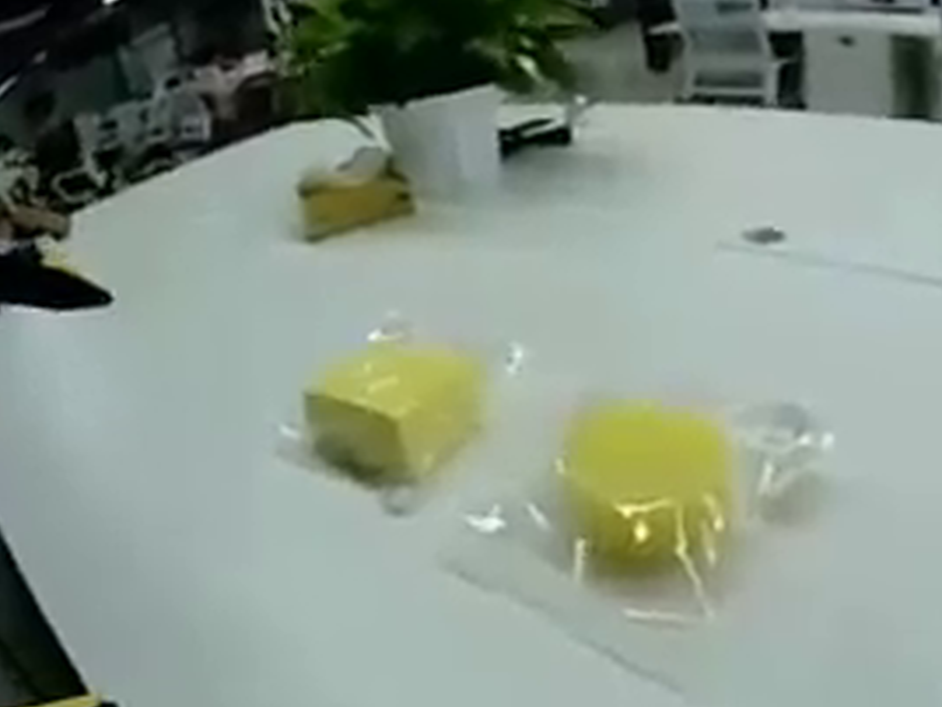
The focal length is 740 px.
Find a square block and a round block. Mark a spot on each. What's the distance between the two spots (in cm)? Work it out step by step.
Square block: at (397, 411), depth ≈ 37.5 cm
Round block: at (646, 484), depth ≈ 30.8 cm
Difference in the image plane ≈ 12.2 cm
Depth difference = 37.5 − 30.8 = 6.7 cm
Distance = √(difference in the image plane² + depth difference²) = √(12.2² + 6.7²) = 13.9 cm
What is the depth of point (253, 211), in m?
1.03
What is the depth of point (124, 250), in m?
1.02
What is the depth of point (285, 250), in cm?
81.3
